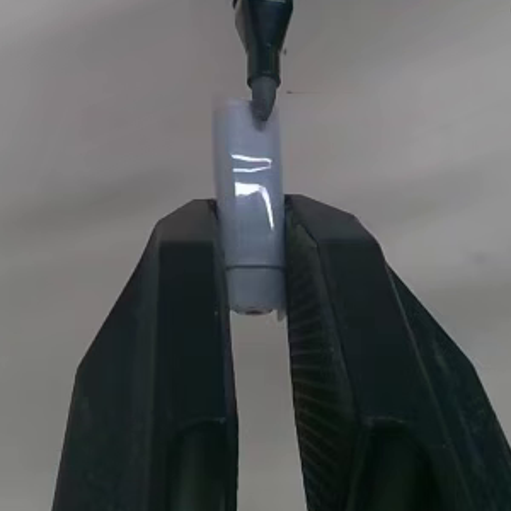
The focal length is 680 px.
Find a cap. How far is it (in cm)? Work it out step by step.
Location: (249, 203)
Endpoints: (242, 99), (257, 314)
Size in the image = sqrt((257 - 242)^2 + (314 - 99)^2) = 216 px
Actual size: about 3.1 cm
Distance from the camera = focal length * actual size / size in the image = 680 * 3.1 / 216 = 9.8 cm
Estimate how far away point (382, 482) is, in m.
0.062
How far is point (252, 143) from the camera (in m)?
0.097
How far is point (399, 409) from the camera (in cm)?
6.1
